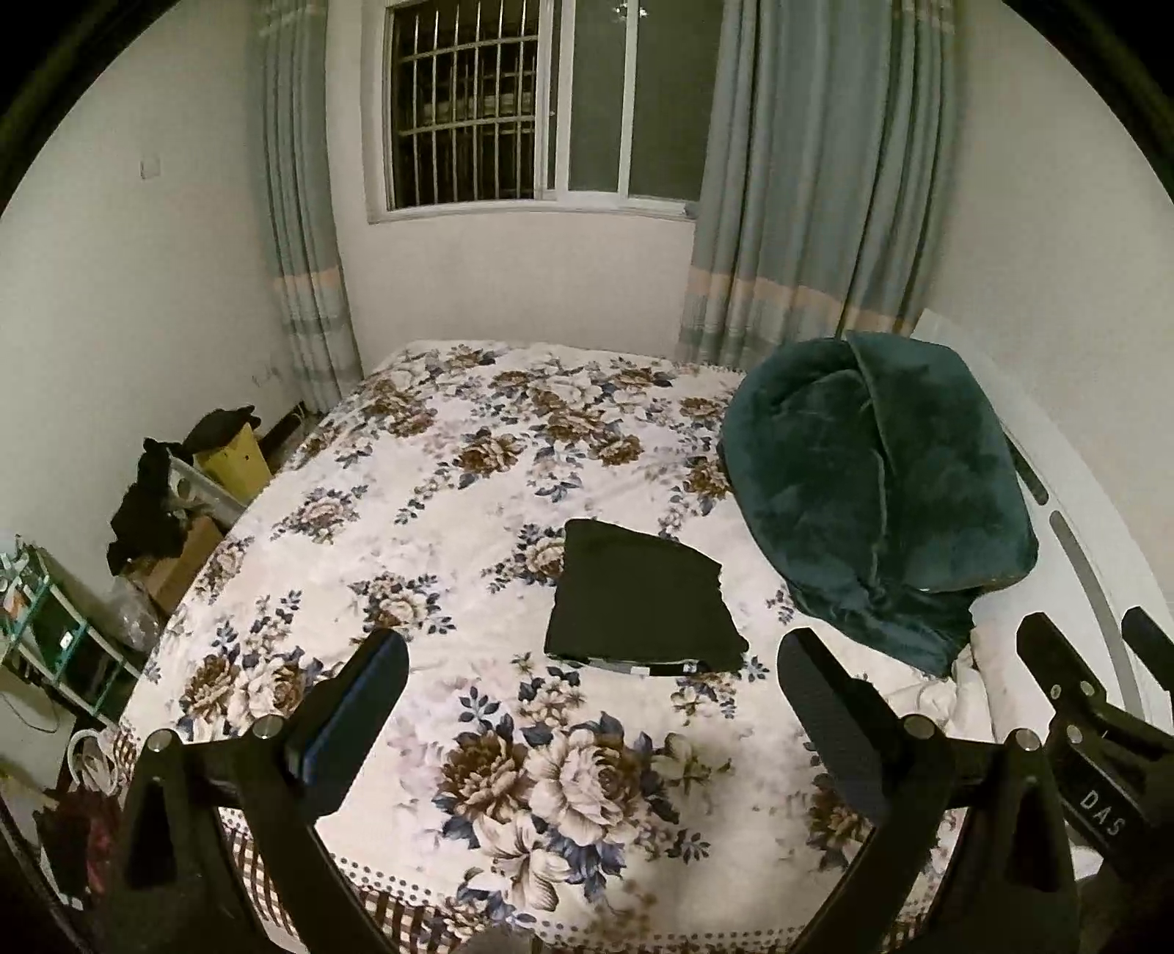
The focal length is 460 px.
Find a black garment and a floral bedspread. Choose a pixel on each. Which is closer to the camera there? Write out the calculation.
Black garment: at (639, 600), depth ≈ 71.7 cm
Floral bedspread: at (454, 529), depth ≈ 80.7 cm
Compare the depths: 71.7 < 80.7
Answer: black garment
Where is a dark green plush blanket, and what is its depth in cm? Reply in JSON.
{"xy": [874, 500], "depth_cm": 73.3}
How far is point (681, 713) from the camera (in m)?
0.582
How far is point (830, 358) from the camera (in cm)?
83.9
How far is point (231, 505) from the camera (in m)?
1.029
